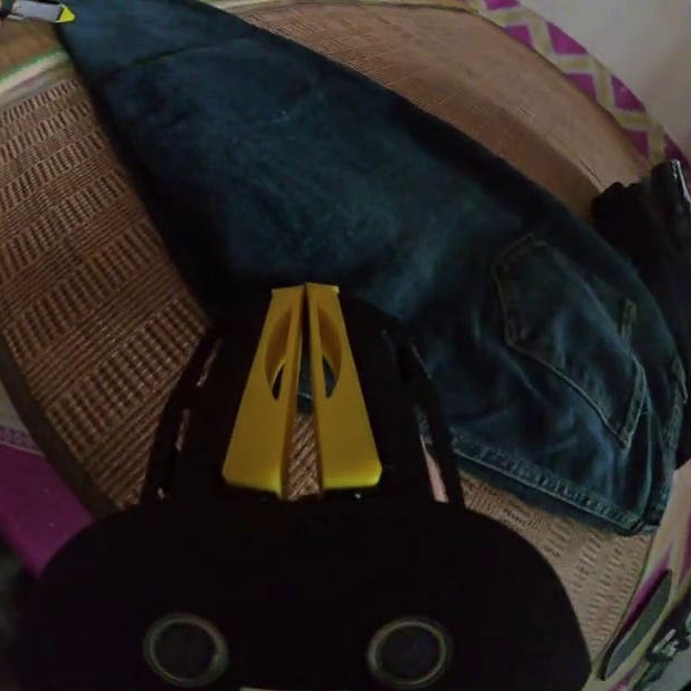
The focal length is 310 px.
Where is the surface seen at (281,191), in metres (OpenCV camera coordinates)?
(-0.051, -0.125, 0.233)

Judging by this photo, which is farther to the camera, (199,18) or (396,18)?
(396,18)

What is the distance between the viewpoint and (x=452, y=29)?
63.9 centimetres

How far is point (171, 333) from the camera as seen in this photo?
0.647ft

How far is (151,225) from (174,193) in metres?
0.033

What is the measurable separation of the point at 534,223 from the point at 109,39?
2.188 feet

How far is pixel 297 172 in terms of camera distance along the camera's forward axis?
0.809 feet

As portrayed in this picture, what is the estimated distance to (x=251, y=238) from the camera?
216 millimetres

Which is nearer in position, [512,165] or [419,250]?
[419,250]

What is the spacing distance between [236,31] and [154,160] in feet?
1.023

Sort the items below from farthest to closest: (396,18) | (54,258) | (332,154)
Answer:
1. (396,18)
2. (332,154)
3. (54,258)

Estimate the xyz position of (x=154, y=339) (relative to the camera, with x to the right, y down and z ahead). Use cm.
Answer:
(-13.0, -0.1, 19.3)

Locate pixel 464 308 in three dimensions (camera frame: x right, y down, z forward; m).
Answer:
(0.100, -0.029, 0.256)

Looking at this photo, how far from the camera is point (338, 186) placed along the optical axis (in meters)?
0.255

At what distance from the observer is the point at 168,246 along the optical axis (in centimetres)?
20.8

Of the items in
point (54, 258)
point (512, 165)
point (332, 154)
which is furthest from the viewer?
point (512, 165)

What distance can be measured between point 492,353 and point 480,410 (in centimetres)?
4.7

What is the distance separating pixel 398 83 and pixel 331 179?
295 mm

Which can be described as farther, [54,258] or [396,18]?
[396,18]

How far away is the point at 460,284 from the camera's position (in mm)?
265

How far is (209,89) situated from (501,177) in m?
0.362

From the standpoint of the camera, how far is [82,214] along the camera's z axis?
0.187m

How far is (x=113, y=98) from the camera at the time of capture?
213 millimetres
